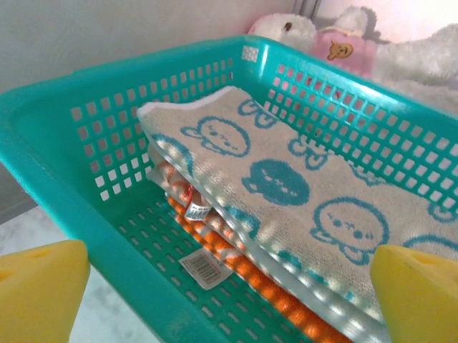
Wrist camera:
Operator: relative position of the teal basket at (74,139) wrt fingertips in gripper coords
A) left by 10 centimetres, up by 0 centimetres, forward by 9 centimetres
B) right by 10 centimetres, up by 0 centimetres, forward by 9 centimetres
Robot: A
